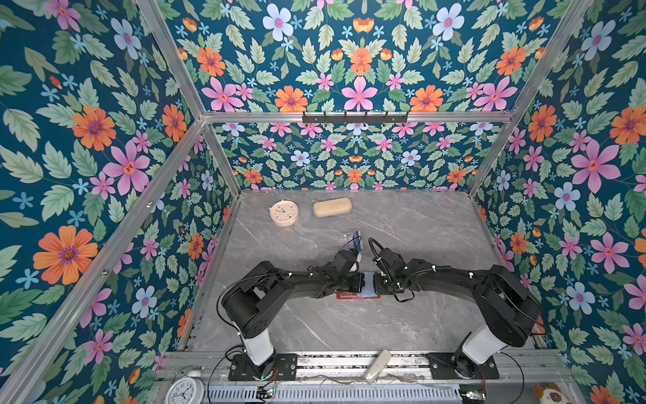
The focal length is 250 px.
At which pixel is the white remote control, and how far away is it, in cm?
(378, 366), 72.1 cm
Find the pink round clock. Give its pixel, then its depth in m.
(284, 213), 1.116 m
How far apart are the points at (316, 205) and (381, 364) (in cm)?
66.4
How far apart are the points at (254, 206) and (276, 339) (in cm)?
61.5
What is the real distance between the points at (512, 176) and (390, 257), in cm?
65.7
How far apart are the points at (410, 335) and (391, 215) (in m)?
0.51
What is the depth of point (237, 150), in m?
1.09
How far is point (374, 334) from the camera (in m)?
0.82
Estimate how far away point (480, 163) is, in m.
1.14
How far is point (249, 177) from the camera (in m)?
1.21
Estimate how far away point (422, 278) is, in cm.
61.6
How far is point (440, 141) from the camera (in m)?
1.05
